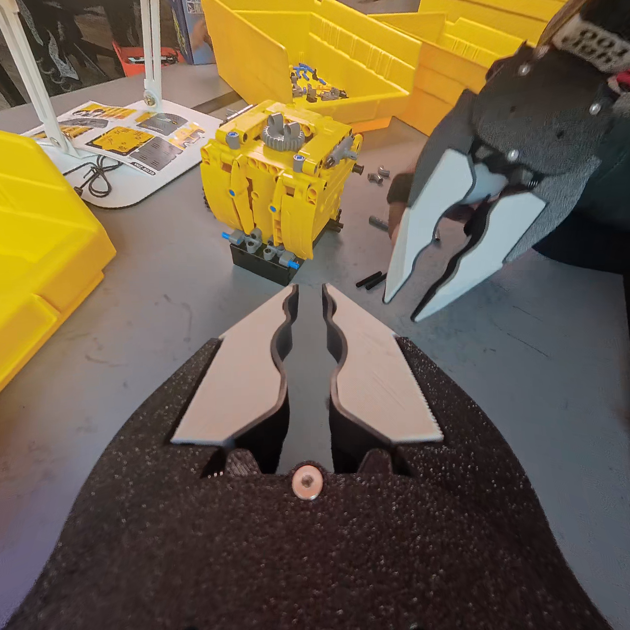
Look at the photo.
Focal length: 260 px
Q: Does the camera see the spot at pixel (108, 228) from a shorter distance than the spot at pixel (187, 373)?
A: no
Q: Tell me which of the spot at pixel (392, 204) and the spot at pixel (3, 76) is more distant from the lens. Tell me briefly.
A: Looks like the spot at pixel (3, 76).
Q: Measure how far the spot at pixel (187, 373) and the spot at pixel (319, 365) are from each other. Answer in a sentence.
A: The distance is about 0.132 meters.
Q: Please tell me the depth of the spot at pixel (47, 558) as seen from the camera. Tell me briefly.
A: About 0.132 meters from the camera.
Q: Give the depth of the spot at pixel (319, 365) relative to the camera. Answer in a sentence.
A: The spot at pixel (319, 365) sits about 0.204 meters away.
